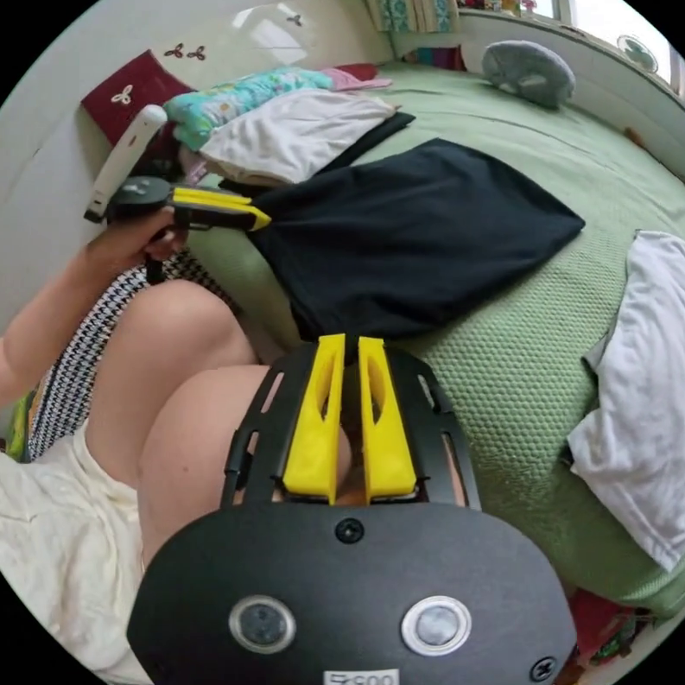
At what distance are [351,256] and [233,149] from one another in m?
0.345

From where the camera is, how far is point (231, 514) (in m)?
0.047

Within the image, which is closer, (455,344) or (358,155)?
(455,344)

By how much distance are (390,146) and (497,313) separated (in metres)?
0.402

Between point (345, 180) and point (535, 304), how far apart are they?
29.6 centimetres

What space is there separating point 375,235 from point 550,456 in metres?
0.301

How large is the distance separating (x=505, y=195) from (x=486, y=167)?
2.80 inches

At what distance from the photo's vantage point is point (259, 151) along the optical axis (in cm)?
33.5

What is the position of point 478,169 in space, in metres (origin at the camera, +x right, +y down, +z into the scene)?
(0.204, -0.267, 0.279)

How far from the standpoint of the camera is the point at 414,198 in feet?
0.928

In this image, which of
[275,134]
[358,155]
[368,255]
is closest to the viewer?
[368,255]

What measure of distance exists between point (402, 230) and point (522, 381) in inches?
8.43

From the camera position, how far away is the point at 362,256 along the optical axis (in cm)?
27.8

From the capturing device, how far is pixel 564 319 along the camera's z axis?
19.1 centimetres

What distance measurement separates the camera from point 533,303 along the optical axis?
210 mm

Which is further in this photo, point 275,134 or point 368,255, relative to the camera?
point 275,134

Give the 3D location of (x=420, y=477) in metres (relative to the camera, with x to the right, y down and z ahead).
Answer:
(0.022, 0.038, 0.060)

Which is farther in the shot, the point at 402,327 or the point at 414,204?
the point at 414,204

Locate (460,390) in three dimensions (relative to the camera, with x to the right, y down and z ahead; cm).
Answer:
(11.0, 4.4, 20.7)

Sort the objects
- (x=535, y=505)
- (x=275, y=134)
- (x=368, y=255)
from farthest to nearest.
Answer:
(x=275, y=134) → (x=368, y=255) → (x=535, y=505)

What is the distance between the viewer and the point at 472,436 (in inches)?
7.52

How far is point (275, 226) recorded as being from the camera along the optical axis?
0.309 metres

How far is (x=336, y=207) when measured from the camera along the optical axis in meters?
0.305
